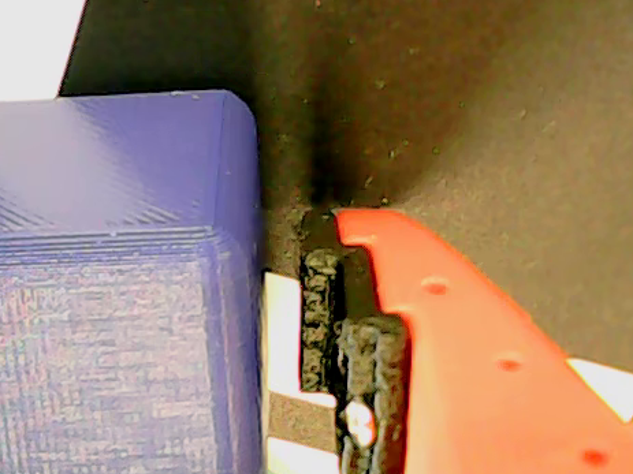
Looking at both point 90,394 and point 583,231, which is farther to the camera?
point 583,231

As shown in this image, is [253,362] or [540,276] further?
[540,276]

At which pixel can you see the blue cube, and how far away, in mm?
(70,325), 86 mm

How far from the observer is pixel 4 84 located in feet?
0.380

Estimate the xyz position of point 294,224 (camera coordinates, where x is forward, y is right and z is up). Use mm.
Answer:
(124, -3, 2)

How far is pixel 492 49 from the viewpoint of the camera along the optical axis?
0.113 meters

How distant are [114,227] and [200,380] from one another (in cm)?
1.7

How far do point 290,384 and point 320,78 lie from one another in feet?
0.159

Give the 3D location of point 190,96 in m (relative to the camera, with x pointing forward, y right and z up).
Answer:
(0.110, -0.016, 0.017)

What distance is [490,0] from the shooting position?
11.1 cm

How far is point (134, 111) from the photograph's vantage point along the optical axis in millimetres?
107

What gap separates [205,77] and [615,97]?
5.3 centimetres

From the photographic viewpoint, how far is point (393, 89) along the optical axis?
0.379ft

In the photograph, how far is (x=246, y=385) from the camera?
90 mm

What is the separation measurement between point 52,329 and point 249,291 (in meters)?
0.019

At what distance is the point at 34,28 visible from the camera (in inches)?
4.43

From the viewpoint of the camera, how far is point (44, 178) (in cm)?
9.4

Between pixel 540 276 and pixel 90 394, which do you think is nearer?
pixel 90 394
